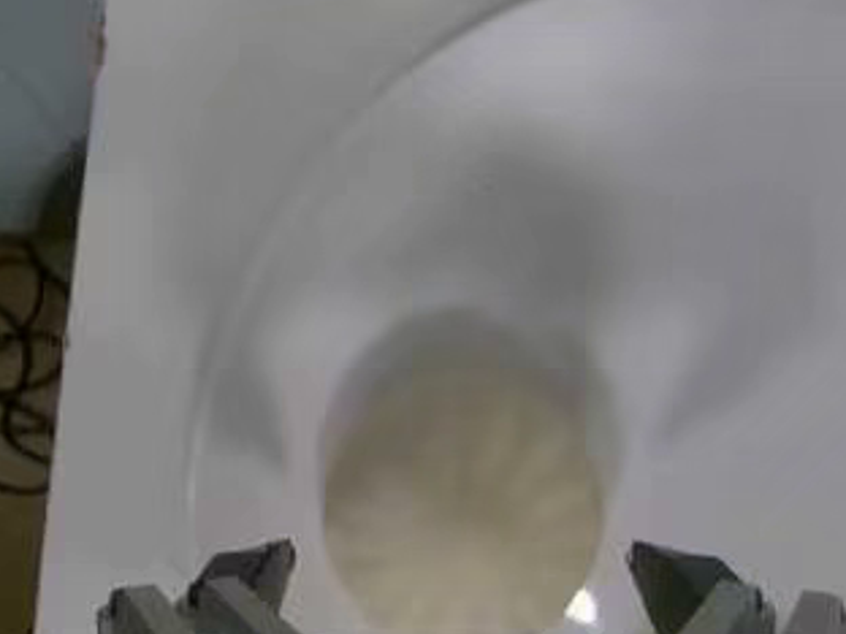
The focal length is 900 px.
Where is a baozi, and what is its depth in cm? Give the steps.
Pixel: (465, 480)
Edge pixels: (327, 489), (604, 505)
Size in the image = sqrt((604 - 327)^2 + (505 - 489)^2) = 277 px
Actual size: about 7.7 cm
Distance from the camera = focal length * actual size / size in the image = 900 * 7.7 / 277 = 25.0 cm
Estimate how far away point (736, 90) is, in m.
0.267
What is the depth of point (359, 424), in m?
0.256
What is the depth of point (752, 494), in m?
0.277
